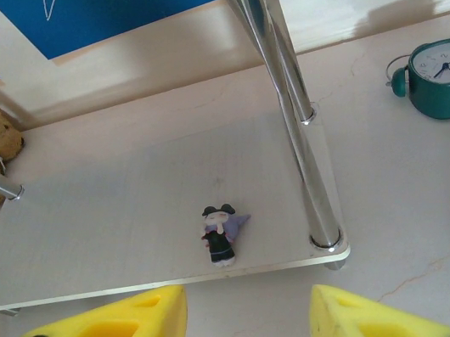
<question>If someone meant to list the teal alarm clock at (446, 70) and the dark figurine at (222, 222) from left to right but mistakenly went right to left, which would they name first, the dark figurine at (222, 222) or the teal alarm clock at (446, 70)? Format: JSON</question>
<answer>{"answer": "the teal alarm clock"}</answer>
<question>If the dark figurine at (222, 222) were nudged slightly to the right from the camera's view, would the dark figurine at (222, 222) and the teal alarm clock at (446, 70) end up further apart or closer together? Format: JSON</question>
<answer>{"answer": "closer together"}</answer>
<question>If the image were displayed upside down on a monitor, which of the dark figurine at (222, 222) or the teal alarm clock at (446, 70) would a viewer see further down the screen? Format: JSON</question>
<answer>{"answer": "the teal alarm clock"}</answer>
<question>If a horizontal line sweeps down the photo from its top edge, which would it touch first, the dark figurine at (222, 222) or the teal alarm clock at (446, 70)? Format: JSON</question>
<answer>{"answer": "the teal alarm clock"}</answer>
